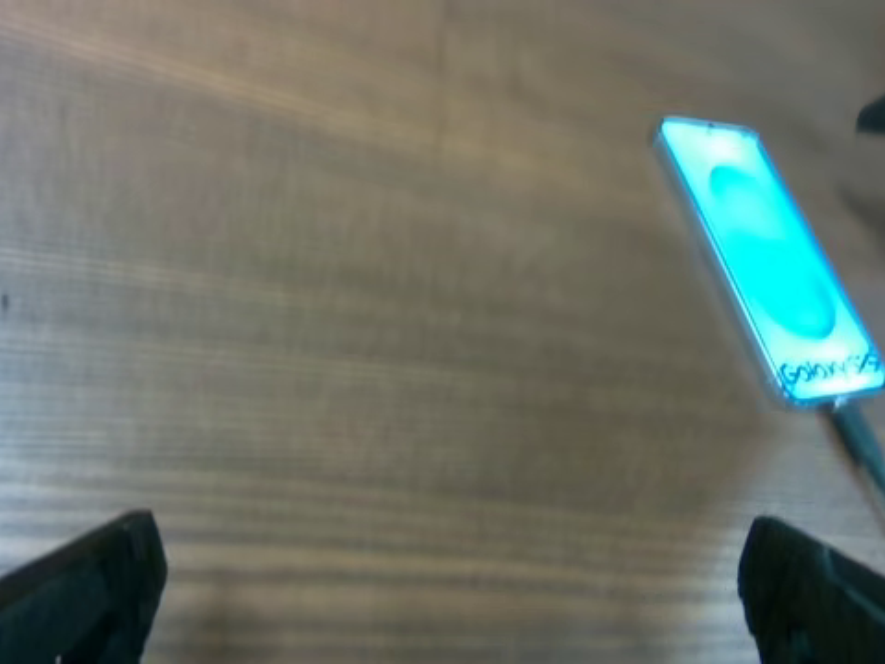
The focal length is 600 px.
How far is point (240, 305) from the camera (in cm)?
16.1
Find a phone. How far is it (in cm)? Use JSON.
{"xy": [819, 356], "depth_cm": 24.9}
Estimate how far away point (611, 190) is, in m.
0.251
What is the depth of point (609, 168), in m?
0.259
